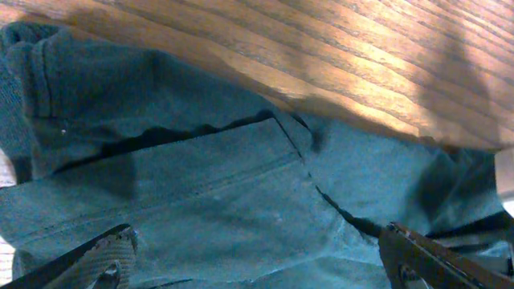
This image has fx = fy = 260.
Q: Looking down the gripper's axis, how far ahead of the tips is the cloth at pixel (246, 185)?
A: Roughly 4.1 centimeters.
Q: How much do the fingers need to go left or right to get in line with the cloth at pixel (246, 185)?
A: Left: 0.6 centimeters.
